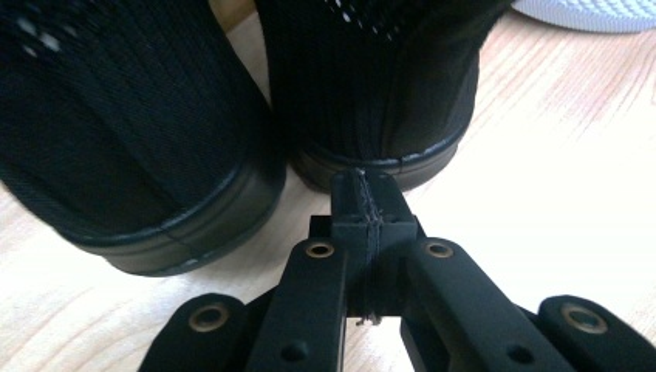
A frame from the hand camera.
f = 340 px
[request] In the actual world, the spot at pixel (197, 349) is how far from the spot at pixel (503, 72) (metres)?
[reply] Around 0.182 m.
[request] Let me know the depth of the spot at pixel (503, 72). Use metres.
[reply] Around 0.170 m.
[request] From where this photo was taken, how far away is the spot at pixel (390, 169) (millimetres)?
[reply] Around 137 mm.
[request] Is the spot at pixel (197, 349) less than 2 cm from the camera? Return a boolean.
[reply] False
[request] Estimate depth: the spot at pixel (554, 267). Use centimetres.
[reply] Around 15.0 cm.
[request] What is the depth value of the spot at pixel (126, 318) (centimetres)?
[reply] Around 14.7 cm.
